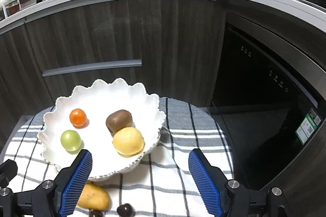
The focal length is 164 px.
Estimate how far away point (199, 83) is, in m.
0.869
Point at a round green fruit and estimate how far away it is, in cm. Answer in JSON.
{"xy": [70, 140], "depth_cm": 32.0}
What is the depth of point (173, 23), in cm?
65.7
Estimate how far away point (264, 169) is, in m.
0.401
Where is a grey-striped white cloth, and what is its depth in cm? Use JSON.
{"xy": [164, 190], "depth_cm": 27.3}
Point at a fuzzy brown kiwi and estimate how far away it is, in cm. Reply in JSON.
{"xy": [119, 120], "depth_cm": 33.9}
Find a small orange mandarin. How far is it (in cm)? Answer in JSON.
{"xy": [78, 118], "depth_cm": 37.7}
